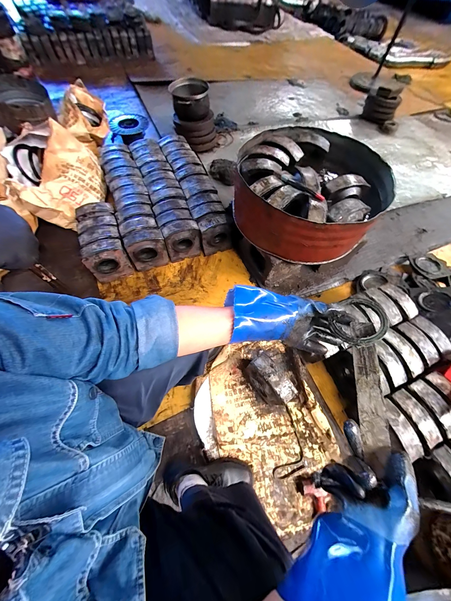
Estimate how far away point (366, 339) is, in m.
0.362
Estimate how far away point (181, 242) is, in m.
0.953
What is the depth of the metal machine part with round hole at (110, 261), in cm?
92.9
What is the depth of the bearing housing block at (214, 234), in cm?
101.2
